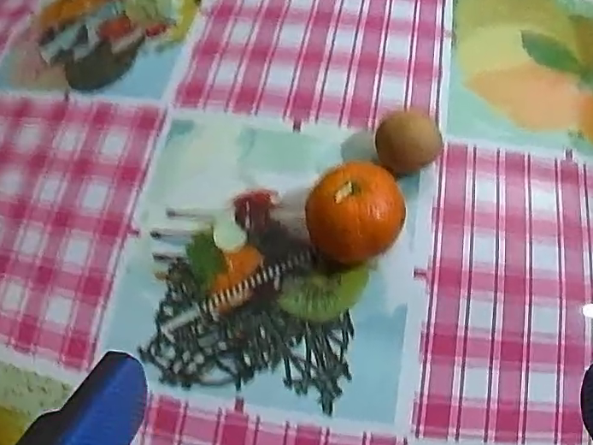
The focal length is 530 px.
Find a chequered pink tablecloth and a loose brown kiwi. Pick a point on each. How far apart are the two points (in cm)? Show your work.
Chequered pink tablecloth: at (521, 249), depth ≈ 20.5 cm
Loose brown kiwi: at (408, 140), depth ≈ 20.4 cm
Offset in the image plane ≈ 6.3 cm
Depth offset = 20.5 - 20.4 = 0.1 cm
Distance = √(offset in the image plane² + depth offset²) = √(6.3² + 0.1²) = 6.3 cm
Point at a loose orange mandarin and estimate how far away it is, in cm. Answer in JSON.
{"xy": [355, 212], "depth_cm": 18.0}
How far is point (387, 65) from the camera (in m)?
0.242
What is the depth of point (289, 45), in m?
0.246
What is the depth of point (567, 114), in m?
0.235
